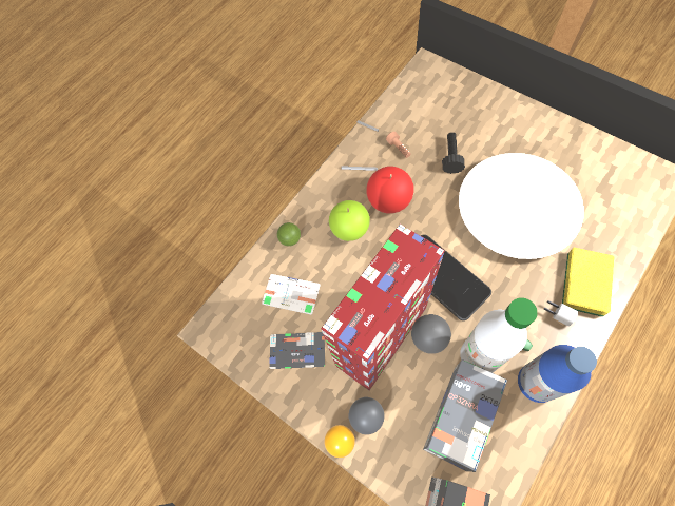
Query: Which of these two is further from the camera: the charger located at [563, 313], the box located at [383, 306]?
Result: charger
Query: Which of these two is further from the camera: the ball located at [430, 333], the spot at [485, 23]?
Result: spot at [485, 23]
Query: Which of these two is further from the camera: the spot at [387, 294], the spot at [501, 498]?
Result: spot at [501, 498]
